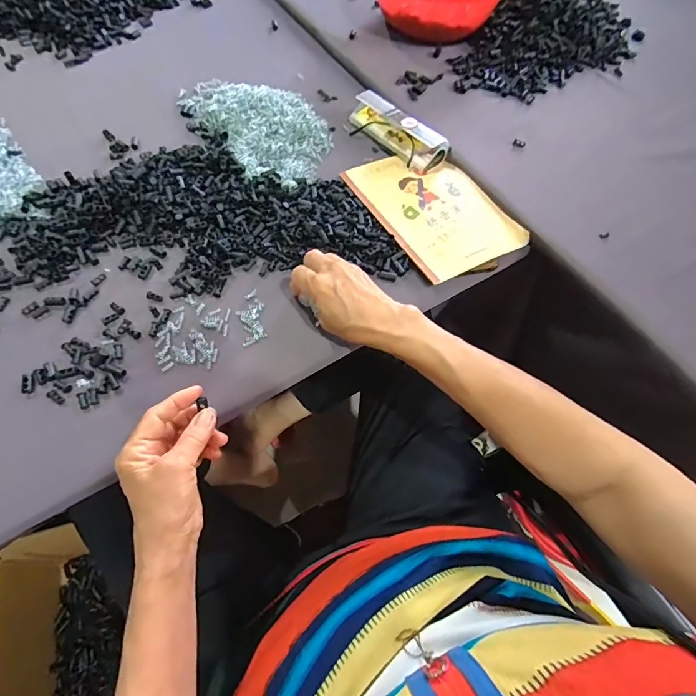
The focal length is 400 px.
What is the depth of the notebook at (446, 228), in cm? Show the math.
Endpoints: (341, 174), (528, 242)
Real span ≈ 24.9 cm
Span in the image = sqrt((528 - 341)^2 + (242 - 174)^2) = 199 px
Depth = focal length * real span / span in the image = 400 * 24.9 / 199 = 50.1 cm
